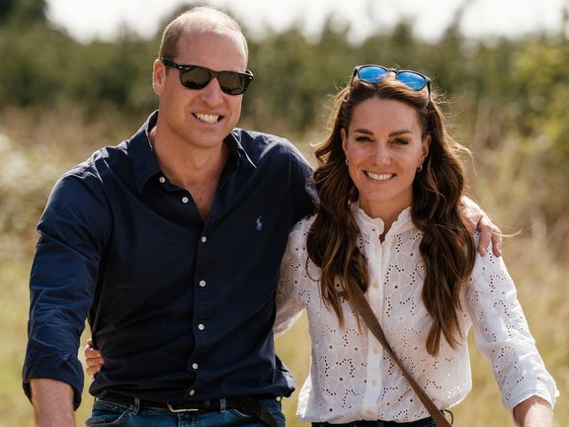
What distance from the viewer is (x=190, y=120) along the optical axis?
8.02 m

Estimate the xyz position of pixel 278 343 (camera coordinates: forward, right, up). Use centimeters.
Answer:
(1505, -5, -92)

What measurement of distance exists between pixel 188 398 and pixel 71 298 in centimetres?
111

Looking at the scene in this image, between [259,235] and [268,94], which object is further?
[268,94]

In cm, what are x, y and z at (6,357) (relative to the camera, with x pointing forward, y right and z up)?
(1622, -212, -109)

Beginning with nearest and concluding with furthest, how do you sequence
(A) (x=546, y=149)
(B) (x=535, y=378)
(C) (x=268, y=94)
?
1. (B) (x=535, y=378)
2. (A) (x=546, y=149)
3. (C) (x=268, y=94)

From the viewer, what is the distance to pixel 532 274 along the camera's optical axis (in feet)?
57.8

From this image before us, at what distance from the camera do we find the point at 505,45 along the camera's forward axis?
96.8 ft

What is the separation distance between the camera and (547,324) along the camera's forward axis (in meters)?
16.2

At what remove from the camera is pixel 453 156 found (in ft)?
26.1

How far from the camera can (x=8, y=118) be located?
31.6 meters

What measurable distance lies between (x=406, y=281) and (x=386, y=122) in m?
0.60

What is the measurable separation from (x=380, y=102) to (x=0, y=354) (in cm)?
901

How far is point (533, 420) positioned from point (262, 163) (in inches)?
83.5

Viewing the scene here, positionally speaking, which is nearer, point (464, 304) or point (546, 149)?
point (464, 304)

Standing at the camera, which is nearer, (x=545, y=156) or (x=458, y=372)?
(x=458, y=372)

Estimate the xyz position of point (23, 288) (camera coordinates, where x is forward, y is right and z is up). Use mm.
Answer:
(19419, -2382, -680)

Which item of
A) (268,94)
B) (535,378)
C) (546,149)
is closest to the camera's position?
(535,378)

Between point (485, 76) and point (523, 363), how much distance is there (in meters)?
21.2

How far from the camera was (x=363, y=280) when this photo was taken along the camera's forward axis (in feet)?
25.7

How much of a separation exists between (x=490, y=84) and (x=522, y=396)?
2117cm

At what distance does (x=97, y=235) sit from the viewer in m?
7.53

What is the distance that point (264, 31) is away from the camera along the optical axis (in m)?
31.0
